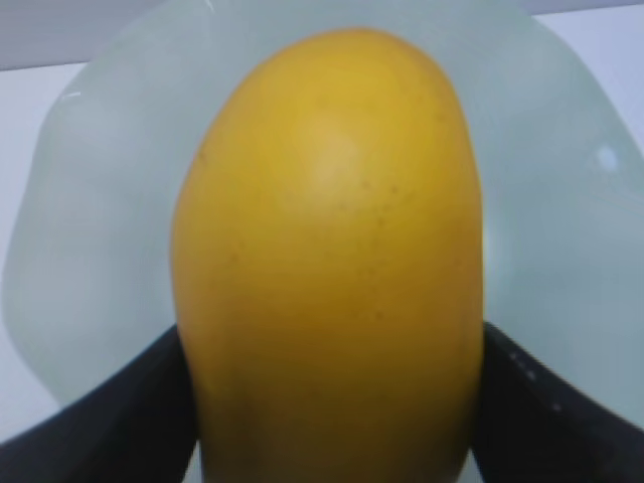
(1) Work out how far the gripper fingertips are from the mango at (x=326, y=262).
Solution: ~4.6 centimetres
